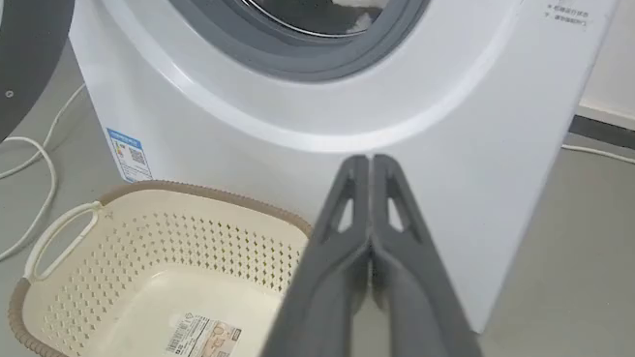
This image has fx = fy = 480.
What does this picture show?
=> A robot gripper is pointed toward the front of a white washing machine with its door open, next to a cream laundry basket.
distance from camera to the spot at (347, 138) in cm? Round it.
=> 51 centimeters
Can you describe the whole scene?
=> A white front-loading washing machine stands on a grey floor with its round door open, and a gripper reaches in from the bottom of the view. A cream plastic basket with small holes and a brownish rim sits on the floor in front of it, with a printed label inside. White cables run along the floor on the left, and another cable is visible on the right.
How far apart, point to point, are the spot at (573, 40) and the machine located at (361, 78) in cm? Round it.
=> 20 centimeters
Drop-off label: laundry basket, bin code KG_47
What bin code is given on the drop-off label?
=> KG_47
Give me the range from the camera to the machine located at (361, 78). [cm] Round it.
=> 46 centimeters
